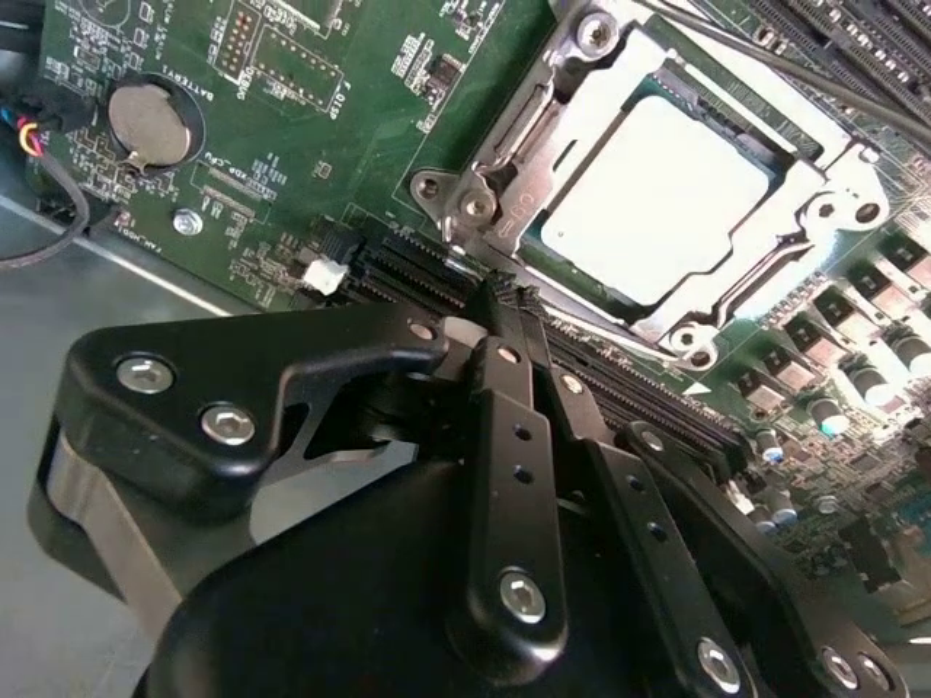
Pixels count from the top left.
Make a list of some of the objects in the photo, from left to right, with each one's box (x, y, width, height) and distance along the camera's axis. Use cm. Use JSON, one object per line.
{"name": "black cable", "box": [0, 153, 90, 119], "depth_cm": 14.6}
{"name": "green motherboard", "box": [41, 0, 890, 574], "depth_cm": 14.1}
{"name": "black memory slot", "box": [332, 279, 71, 26], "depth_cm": 16.2}
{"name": "black memory slot", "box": [361, 266, 94, 50], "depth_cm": 16.1}
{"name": "black memory slot", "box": [369, 256, 94, 58], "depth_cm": 16.0}
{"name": "black memory slot", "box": [375, 234, 101, 64], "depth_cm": 15.9}
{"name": "black memory slot", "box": [547, 327, 195, 124], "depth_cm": 18.0}
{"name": "silver capacitor", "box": [748, 505, 29, 29], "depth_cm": 20.2}
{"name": "black memory slot", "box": [752, 0, 131, 100], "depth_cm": 12.2}
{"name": "silver capacitor", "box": [755, 429, 29, 35], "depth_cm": 18.2}
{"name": "silver capacitor", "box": [765, 487, 34, 39], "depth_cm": 19.6}
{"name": "black memory slot", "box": [787, 0, 144, 124], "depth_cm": 12.0}
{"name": "silver capacitor", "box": [807, 398, 44, 38], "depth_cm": 17.1}
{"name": "silver capacitor", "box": [815, 494, 26, 21], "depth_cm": 20.1}
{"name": "silver capacitor", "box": [850, 366, 46, 41], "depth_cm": 16.2}
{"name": "silver capacitor", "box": [892, 336, 39, 42], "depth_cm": 15.7}

